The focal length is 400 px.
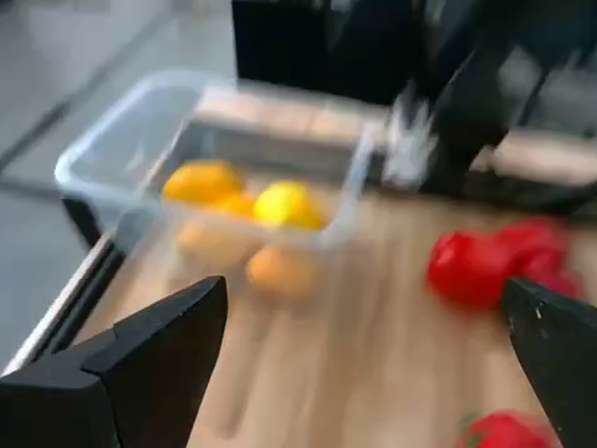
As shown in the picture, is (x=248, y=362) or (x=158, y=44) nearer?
(x=248, y=362)

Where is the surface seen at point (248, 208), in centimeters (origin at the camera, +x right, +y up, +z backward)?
(-5.0, 1.6, -41.7)

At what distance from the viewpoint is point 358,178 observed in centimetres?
34.7

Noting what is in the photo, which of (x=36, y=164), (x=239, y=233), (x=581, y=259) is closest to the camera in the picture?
(x=239, y=233)

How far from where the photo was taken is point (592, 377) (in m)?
0.07

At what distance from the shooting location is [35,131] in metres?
1.97

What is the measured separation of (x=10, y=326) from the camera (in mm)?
1319

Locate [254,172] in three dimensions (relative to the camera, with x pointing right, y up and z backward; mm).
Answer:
(-60, 71, -565)

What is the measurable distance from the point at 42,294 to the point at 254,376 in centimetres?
129.6

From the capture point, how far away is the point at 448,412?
13.93 inches

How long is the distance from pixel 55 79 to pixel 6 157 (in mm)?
641

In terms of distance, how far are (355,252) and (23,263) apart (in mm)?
1435

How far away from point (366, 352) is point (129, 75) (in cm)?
233.7

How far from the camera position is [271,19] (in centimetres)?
138.7

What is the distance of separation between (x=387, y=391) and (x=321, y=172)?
12.02 inches

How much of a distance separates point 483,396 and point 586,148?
1.533 ft

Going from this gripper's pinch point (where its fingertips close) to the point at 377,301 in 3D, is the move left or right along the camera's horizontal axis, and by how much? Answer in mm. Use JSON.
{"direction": "right", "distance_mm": 67}

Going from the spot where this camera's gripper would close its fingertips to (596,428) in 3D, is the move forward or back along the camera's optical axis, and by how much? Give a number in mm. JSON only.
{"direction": "back", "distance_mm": 38}

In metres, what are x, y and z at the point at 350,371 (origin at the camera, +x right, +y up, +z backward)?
(0.050, -0.141, -0.382)

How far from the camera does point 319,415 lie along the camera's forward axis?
356 mm

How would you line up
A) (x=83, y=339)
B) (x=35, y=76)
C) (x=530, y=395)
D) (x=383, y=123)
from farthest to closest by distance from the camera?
1. (x=35, y=76)
2. (x=383, y=123)
3. (x=83, y=339)
4. (x=530, y=395)

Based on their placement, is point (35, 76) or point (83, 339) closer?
point (83, 339)

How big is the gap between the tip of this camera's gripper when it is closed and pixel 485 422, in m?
0.27

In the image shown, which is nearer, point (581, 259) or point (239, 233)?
point (239, 233)

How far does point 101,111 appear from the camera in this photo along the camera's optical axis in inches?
81.54

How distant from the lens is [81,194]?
341 mm

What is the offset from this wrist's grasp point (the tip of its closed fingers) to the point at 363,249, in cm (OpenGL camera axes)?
(5.9, -1.0, -36.9)
